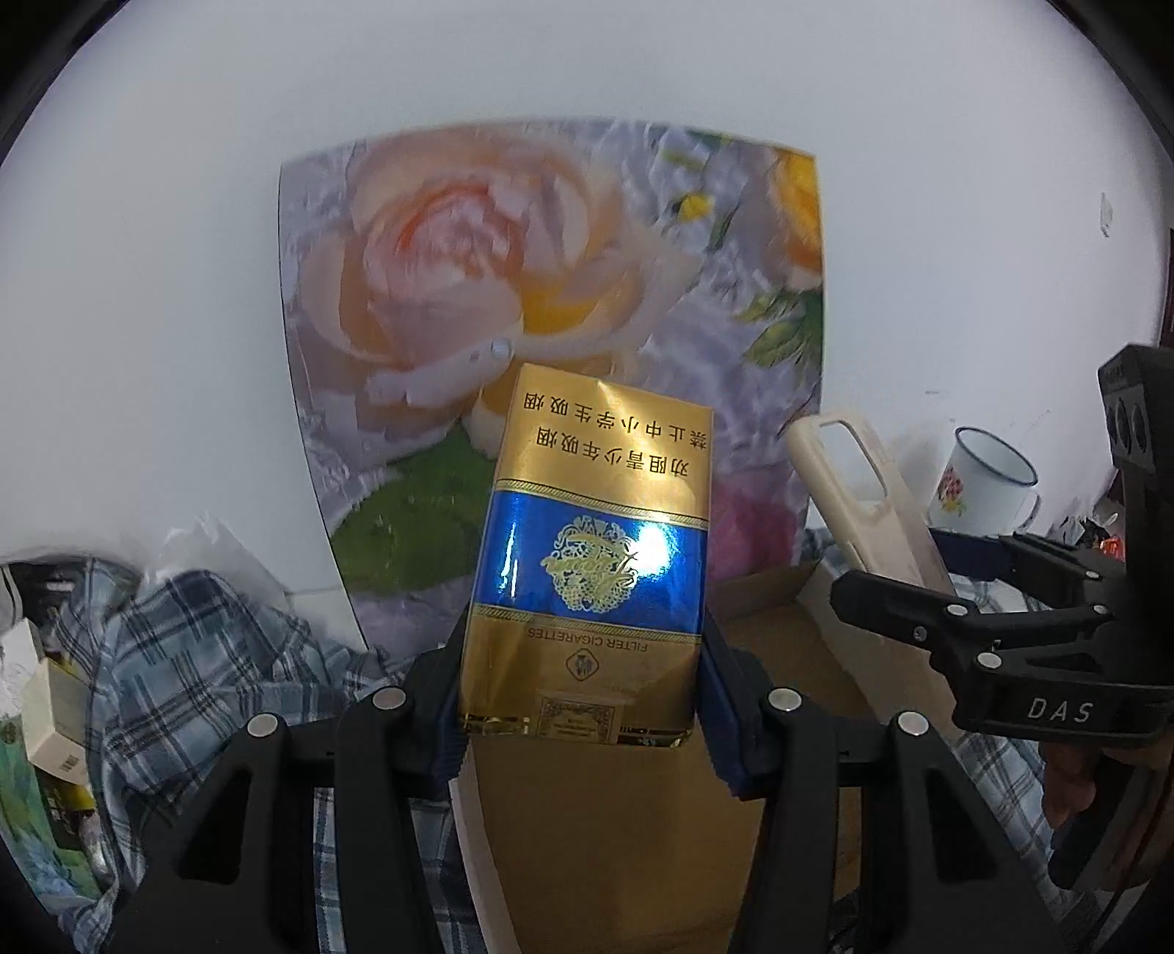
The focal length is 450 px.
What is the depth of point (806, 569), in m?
0.263
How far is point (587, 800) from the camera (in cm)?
18.4
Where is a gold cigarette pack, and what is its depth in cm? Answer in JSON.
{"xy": [585, 614], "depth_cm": 8.9}
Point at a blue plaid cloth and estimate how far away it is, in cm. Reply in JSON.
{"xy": [226, 650], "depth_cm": 19.4}
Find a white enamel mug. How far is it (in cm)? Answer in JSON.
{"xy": [968, 481], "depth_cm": 30.5}
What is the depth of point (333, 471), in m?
0.204
